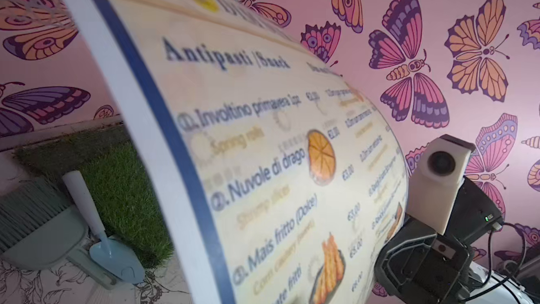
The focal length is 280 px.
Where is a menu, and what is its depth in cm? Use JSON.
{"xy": [271, 156], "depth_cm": 8.0}
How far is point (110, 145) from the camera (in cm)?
59.0
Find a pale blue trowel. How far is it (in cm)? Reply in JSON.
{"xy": [113, 256], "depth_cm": 44.4}
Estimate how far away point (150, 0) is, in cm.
6.1
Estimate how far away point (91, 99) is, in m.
0.59
